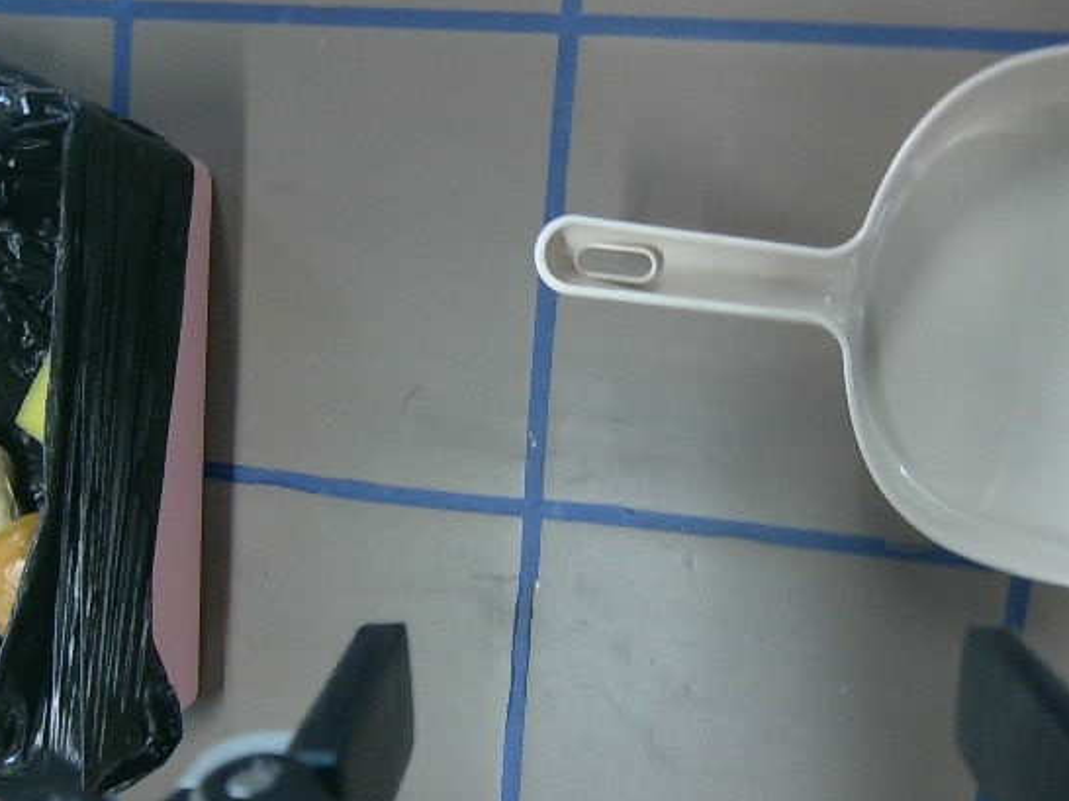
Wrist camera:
The physical width of the dustpan handle comes out to four centimetres.
The true length of the dustpan handle, not its pixel size, is fifteen centimetres.
From the viewpoint of this photo, the dustpan handle is forty-four centimetres away.
